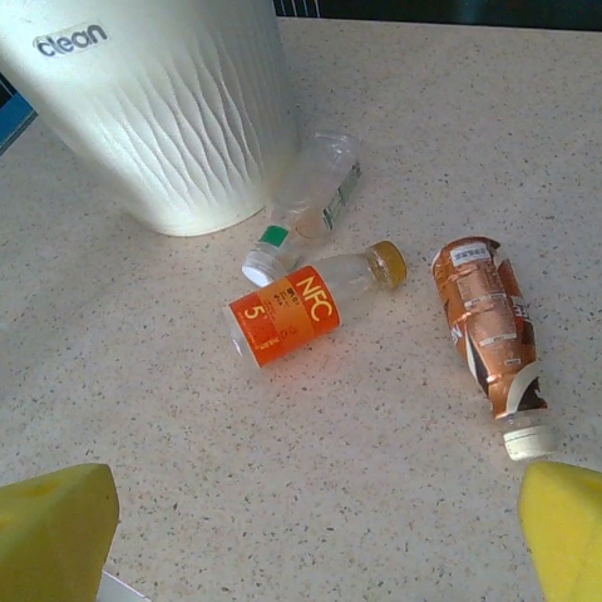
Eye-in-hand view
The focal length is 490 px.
Prompt: In image pixels, stepping by dx = x of the copper-labelled bottle at (488, 329) minus x of the orange-labelled bottle at (286, 315) moves you which way, left or right?
Response: Right.

Prompt: Does a rightward nudge carry the copper-labelled bottle at (488, 329) toward the centre or away from the centre of the image?
Response: Away from the centre.

